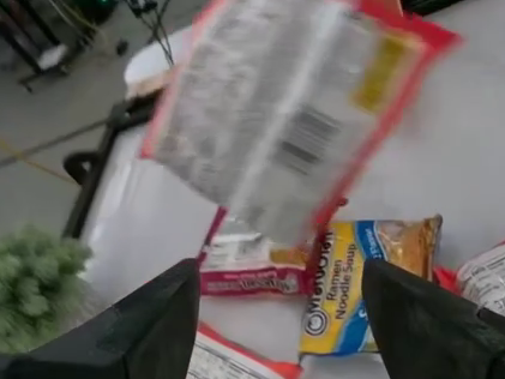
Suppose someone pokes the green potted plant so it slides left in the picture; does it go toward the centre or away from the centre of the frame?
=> Away from the centre
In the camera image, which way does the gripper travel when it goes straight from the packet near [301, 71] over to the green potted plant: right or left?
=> Left
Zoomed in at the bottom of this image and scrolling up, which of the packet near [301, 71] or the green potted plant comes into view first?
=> The green potted plant
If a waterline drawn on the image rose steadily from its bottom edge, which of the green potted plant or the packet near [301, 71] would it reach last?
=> The packet
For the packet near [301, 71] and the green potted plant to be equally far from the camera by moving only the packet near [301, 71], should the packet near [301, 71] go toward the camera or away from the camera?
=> Away from the camera
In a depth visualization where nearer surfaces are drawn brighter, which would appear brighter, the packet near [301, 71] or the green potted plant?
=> The packet
